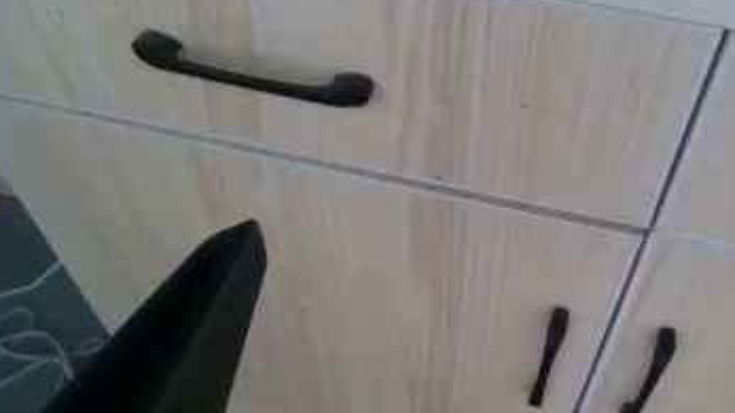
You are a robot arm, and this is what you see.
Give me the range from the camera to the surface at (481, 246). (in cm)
~43.6 cm
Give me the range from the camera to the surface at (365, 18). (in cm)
~32.7 cm
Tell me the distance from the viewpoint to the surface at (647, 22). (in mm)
~288 mm
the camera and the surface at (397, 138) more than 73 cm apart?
no
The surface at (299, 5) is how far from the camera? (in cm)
~33.3 cm
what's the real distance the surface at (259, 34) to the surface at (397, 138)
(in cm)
~8.5 cm
